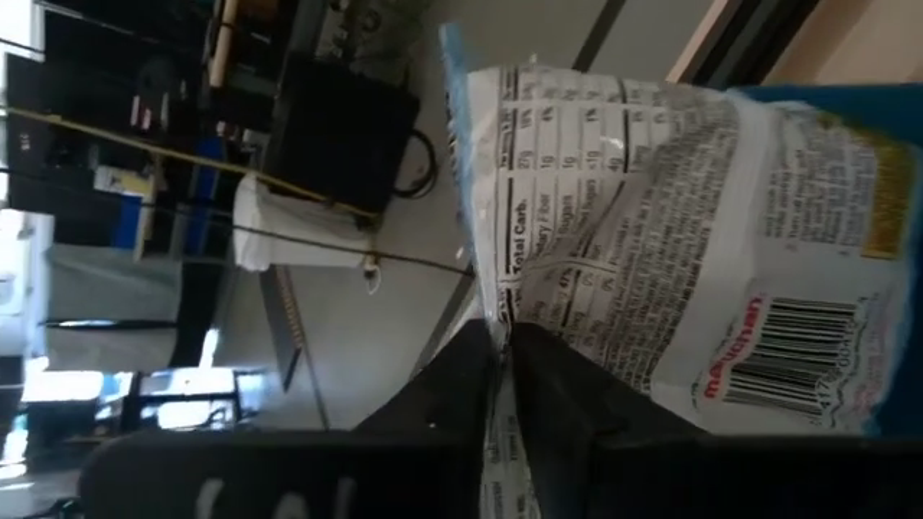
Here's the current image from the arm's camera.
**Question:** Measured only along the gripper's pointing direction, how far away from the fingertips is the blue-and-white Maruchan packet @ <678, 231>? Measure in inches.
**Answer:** 0.2 inches

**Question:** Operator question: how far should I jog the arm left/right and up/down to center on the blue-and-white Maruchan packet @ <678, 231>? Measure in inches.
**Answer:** right by 1.5 inches, then up by 1.0 inches

